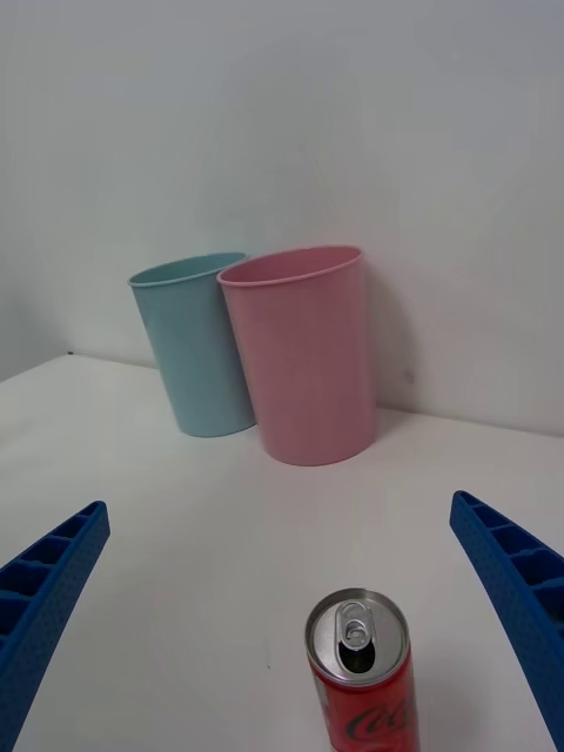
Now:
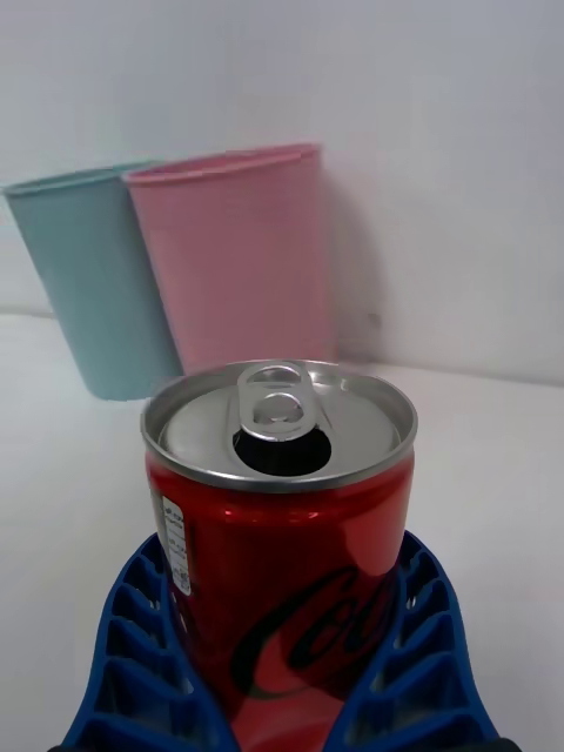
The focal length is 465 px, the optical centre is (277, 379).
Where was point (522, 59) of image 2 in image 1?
[511, 194]
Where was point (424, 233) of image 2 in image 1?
[446, 313]
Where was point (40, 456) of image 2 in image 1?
[146, 479]
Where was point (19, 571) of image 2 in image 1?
[139, 560]
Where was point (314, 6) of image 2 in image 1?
[358, 153]
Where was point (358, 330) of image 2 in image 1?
[396, 386]
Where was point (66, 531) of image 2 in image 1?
[170, 534]
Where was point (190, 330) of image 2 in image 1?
[263, 388]
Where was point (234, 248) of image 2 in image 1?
[297, 331]
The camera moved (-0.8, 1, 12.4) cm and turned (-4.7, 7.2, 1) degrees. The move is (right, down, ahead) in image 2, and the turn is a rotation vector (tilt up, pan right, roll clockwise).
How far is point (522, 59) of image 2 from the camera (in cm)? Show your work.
Match in image 1: (511, 194)
Lens distortion: too large to triangulate
Depth by eye ≈ 32.5 cm
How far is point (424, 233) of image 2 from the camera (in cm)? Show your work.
Match in image 1: (446, 313)
Lens distortion: small
Corrected for the turn = (446, 313) rotated by (4.7, -7.2, -1) degrees = (383, 274)
Disparity in x = 383 - 424 = -41 px
Pixels from centre = 383 - 277 = 106 px
Depth = (focal length × move right - pixels from centre × move ahead) / disparity = (465 × (-0.8) - 106 × 12.4) / (-41) = (-372 - 1314.4) / (-41) = -1686.4 / (-41) = 41.1 cm
